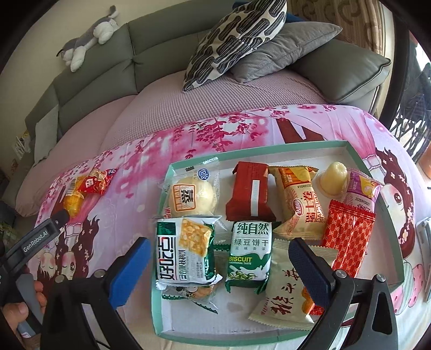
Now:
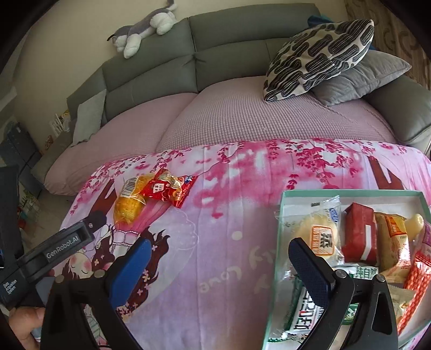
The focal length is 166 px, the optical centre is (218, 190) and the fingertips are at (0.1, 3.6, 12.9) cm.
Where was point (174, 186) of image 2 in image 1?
[99, 178]
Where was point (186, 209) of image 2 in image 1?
[111, 195]
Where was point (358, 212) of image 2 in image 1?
[244, 169]
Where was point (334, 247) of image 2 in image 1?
[196, 201]
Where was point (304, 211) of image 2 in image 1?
[178, 175]
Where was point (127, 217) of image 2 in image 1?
[71, 211]
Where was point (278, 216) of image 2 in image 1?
[161, 184]
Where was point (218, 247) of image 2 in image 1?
[128, 220]
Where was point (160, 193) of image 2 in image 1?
[92, 187]
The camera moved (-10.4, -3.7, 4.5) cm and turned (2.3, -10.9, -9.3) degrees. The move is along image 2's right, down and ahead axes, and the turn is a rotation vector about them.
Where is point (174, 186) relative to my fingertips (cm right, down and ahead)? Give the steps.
In image 1: (99, 178)
Lens distortion: too large to triangulate
Depth by eye ≈ 25.8 cm
Right of the camera ≈ -7.0 cm
Down from the camera ≈ -0.6 cm
From the fingertips = (right, down, depth) - fingertips = (-7.0, -0.6, 25.8) - (0.1, 3.6, 12.9) = (-7.1, -4.2, 12.9) cm
Between the fingers? no
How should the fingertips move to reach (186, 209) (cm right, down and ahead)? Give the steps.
In image 1: (111, 195)
Lens distortion: too large to triangulate
Depth by eye ≈ 26.5 cm
Right of the camera = (x - centre x) * depth / focal length = (186 - 218) * 26.5 / 166 = -5.1 cm
Down from the camera = (y - centre y) * depth / focal length = (209 - 190) * 26.5 / 166 = 3.0 cm
From the fingertips = (right, down, depth) - fingertips = (-5.1, 3.0, 26.5) - (0.1, 3.6, 12.9) = (-5.2, -0.6, 13.6) cm
Between the fingers? no
